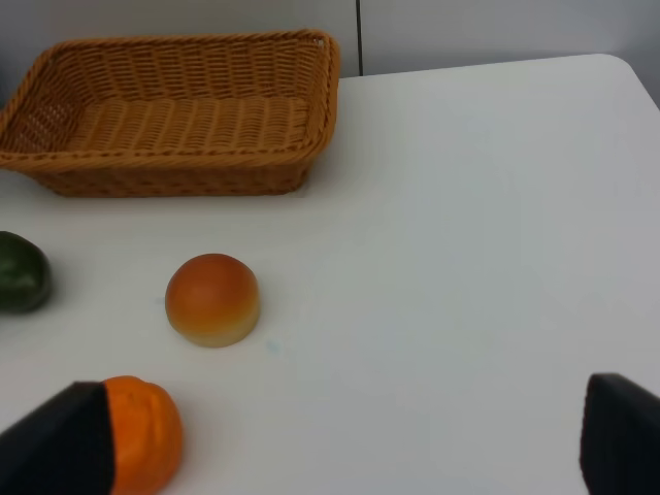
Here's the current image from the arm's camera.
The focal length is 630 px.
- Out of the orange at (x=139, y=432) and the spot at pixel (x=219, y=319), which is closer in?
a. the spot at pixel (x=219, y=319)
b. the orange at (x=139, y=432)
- b
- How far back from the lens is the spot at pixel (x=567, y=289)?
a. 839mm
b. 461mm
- b
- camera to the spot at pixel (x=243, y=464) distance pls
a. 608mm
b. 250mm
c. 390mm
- c
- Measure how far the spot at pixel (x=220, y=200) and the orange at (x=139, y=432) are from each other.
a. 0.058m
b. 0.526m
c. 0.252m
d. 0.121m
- c
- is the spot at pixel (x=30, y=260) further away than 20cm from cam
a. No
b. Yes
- b
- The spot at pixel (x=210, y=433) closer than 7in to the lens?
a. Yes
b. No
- b
